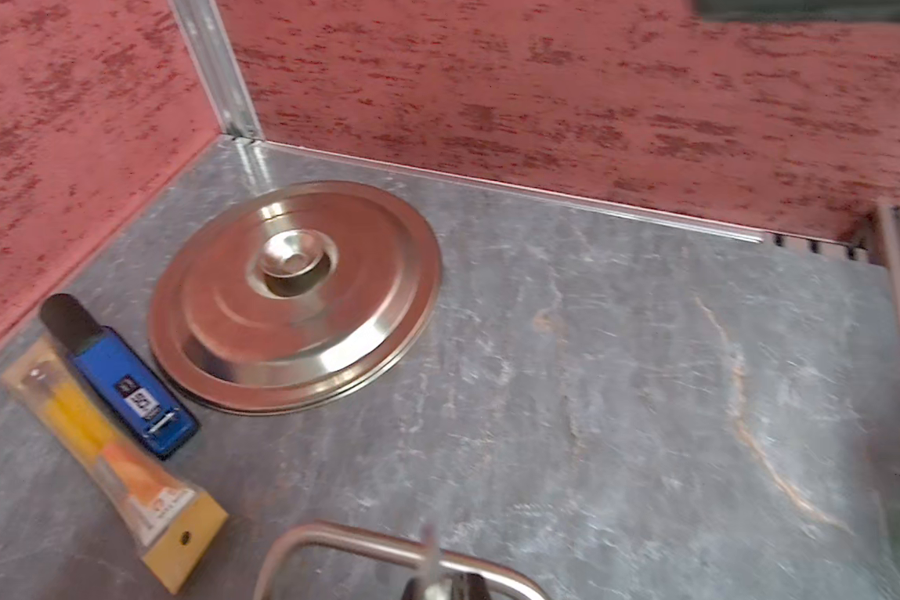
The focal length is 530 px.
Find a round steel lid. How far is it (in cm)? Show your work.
Position in the image: (298, 290)
Edges: (151, 345), (439, 249)
Span in the image = sqrt((439 - 151)^2 + (345 - 249)^2) = 304 px
Real span: about 26.1 cm
Distance = focal length * real span / span in the image = 530 * 26.1 / 304 = 45.5 cm
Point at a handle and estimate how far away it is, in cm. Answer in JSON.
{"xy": [355, 541], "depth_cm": 16.9}
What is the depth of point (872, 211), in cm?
49.8
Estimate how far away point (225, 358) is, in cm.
42.6
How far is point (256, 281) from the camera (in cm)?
47.0
